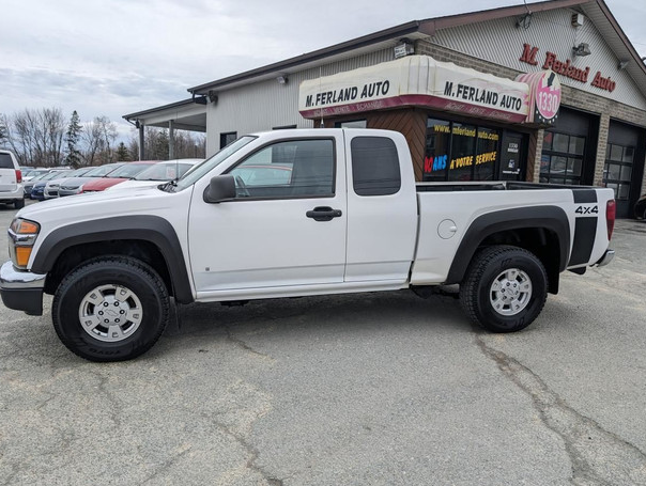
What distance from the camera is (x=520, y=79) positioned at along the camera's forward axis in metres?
11.5

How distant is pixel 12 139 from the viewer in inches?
2988

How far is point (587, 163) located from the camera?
16.1m

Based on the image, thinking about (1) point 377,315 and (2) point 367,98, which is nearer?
(1) point 377,315

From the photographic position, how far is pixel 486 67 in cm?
1151

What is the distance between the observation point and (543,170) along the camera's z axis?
46.7 feet

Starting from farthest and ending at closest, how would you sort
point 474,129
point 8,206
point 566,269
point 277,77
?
point 8,206 → point 277,77 → point 474,129 → point 566,269

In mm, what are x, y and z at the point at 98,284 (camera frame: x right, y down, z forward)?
(-1712, 318, 3696)

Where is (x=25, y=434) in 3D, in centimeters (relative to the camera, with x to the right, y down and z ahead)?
(-173, 111, 280)

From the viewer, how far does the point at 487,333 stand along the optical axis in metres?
4.76

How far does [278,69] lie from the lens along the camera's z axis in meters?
13.1

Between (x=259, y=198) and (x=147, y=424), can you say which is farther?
(x=259, y=198)

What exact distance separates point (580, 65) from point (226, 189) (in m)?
14.4

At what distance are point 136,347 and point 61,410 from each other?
0.80 m

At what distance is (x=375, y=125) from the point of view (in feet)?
34.2

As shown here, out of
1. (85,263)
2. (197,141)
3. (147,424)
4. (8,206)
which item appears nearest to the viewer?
(147,424)

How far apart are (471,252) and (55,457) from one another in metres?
3.59

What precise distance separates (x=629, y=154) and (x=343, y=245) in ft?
60.9

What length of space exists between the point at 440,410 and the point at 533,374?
1.07 m

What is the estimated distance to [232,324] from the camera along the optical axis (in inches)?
189

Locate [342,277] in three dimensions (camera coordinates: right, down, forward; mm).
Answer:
(175, 304, 4337)

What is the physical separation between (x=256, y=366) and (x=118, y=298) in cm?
120

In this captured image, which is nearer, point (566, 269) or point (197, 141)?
point (566, 269)
